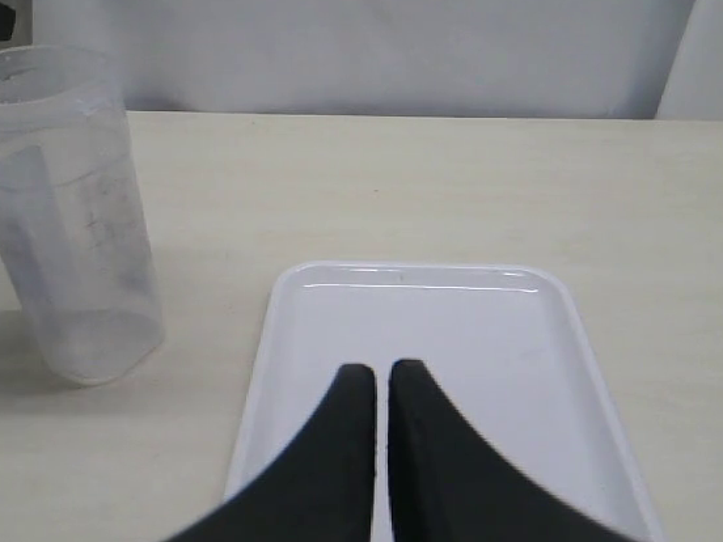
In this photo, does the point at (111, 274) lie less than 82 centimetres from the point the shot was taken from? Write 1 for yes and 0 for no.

1

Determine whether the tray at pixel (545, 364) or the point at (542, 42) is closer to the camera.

tray at pixel (545, 364)

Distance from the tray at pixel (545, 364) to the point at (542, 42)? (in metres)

0.405

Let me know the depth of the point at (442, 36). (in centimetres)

65.7

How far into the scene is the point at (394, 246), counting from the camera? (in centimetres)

49.1

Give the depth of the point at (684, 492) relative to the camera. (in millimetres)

324

